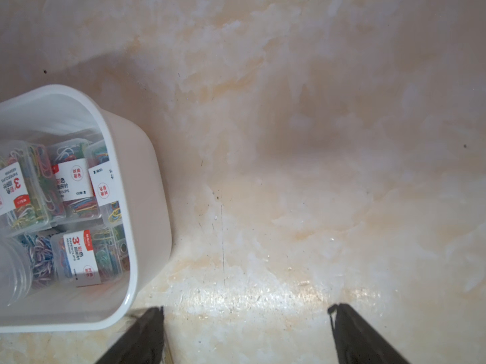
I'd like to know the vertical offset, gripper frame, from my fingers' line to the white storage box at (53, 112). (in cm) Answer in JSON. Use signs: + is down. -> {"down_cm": -6.5}
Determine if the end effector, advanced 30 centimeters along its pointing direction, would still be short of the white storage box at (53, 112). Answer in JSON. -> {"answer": false}
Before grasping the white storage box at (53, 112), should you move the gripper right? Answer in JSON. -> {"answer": false}
